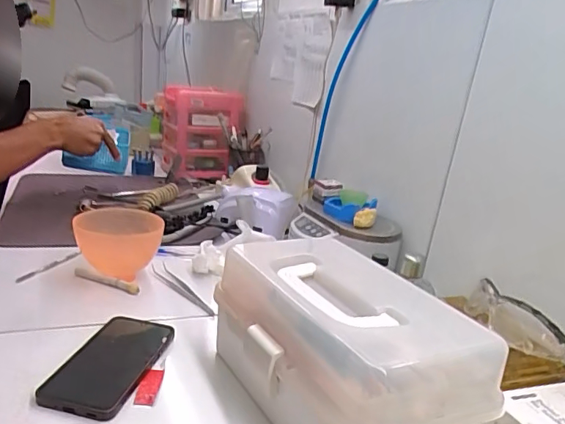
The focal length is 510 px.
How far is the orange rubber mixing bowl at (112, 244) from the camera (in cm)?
72.4
